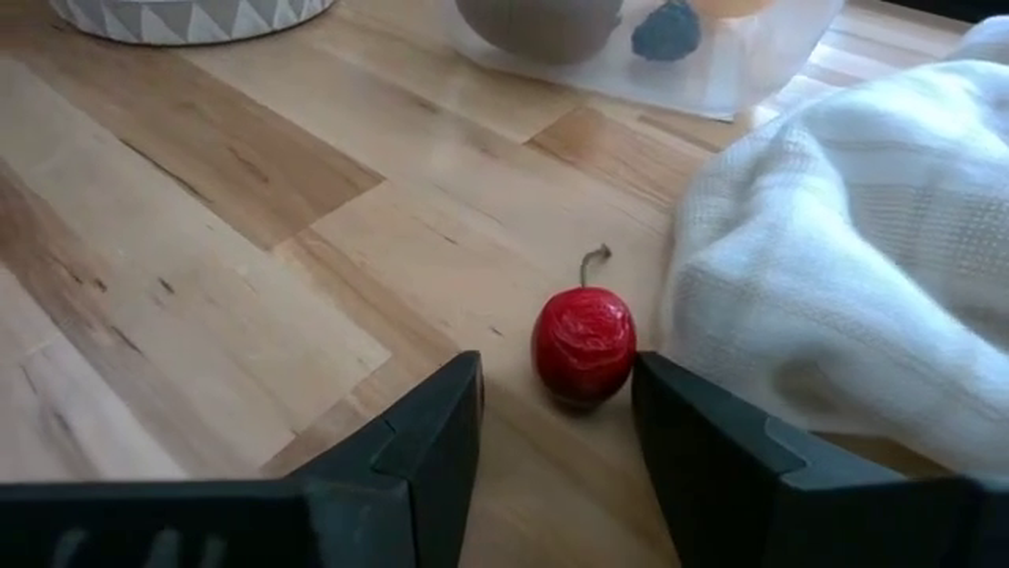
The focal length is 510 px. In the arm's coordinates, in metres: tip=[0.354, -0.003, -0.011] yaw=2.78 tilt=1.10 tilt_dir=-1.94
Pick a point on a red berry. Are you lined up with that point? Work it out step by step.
Red berry: pixel (584, 343)
Going straight down, the gripper lands at: (563, 372)
Gap right in the picture ~ 0.003 m
Gap up in the picture ~ -0.001 m
Picture right, in the arm's axes = (cos(yaw), sin(yaw)) = (cos(2.78), sin(2.78)) = (-0.935, 0.354)
Picture up, in the arm's axes = (-sin(yaw), cos(yaw)) = (-0.354, -0.935)
Move = gap right * picture right + gap up * picture up = 0.003 * (-0.935, 0.354) + (-0.001) * (-0.354, -0.935) = (-0.002, 0.002) m
New position = tip + move = (0.354, -0.003) + (-0.002, 0.002) = (0.352, -0.001) m
Length of the move = sqrt((-0.002)**2 + 0.002**2) = 0.003 m
Lined up (within 0.02 m)? 0.003 < 0.02, so yes
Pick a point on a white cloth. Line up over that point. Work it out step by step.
White cloth: pixel (853, 237)
Going straight down, the gripper lands at: (563, 372)
Gap right in the picture ~ 0.048 m
Gap up in the picture ~ 0.006 m
Picture right, in the arm's axes = (cos(yaw), sin(yaw)) = (cos(2.78), sin(2.78)) = (-0.935, 0.354)
Picture up, in the arm's axes = (-sin(yaw), cos(yaw)) = (-0.354, -0.935)
Move = gap right * picture right + gap up * picture up = 0.048 * (-0.935, 0.354) + 0.006 * (-0.354, -0.935) = (-0.047, 0.011) m
New position = tip + move = (0.354, -0.003) + (-0.047, 0.011) = (0.307, 0.008) m
Length of the move = sqrt((-0.047)**2 + 0.011**2) = 0.048 m
Lined up before the move (within 0.02 m)? 0.048 >= 0.02, so no
